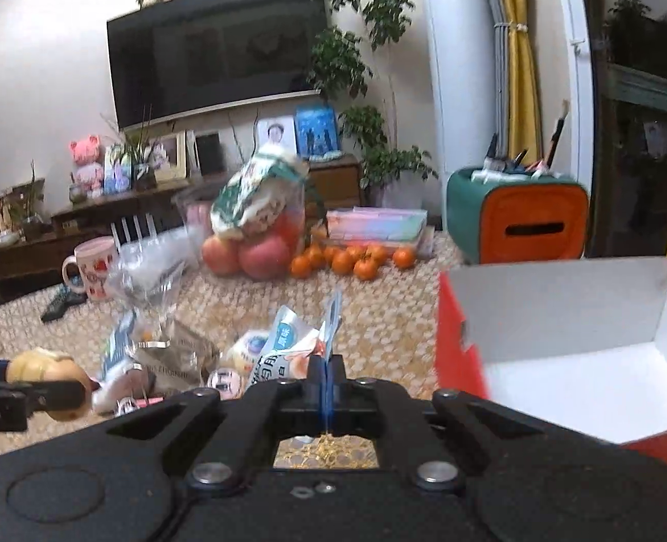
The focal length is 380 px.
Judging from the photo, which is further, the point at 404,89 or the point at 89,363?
the point at 404,89

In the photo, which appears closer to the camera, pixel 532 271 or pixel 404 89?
pixel 532 271

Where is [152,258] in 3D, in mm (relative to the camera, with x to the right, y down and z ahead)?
(-290, -21, 568)

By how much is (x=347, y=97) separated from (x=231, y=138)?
0.661m

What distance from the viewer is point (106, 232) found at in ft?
5.889

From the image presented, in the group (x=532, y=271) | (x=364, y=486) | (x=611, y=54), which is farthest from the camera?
(x=611, y=54)

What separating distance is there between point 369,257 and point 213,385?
0.333 meters

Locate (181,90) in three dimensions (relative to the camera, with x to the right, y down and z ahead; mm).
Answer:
(-802, -959, 1756)

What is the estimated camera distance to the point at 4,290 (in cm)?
186.8

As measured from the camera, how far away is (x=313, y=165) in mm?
1707

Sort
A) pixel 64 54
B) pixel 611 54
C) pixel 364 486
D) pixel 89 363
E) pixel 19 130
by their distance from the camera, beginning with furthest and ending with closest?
pixel 19 130 > pixel 64 54 > pixel 611 54 > pixel 89 363 > pixel 364 486

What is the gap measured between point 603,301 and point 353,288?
34.1cm

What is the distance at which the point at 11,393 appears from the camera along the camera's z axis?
12.5cm

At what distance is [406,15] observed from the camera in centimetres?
153.2

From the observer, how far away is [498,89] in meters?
1.378

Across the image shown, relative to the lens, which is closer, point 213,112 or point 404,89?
point 404,89

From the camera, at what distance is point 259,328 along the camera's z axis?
0.479 m

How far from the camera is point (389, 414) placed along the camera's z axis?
0.269 ft

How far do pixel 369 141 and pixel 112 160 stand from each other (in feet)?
4.707

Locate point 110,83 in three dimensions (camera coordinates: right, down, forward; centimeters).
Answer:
(-125.9, -107.0, 171.4)

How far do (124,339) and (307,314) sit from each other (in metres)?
0.235

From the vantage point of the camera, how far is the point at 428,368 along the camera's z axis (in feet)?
1.223

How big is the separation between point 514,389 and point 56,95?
2590 mm
